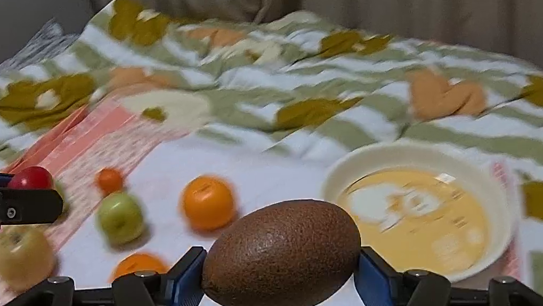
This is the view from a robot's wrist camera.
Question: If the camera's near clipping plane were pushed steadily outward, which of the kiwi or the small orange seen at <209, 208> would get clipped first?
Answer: the kiwi

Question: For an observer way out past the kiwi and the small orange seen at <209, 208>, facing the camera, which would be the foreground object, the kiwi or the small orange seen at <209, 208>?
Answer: the small orange

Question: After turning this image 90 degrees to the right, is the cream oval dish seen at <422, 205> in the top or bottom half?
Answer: bottom

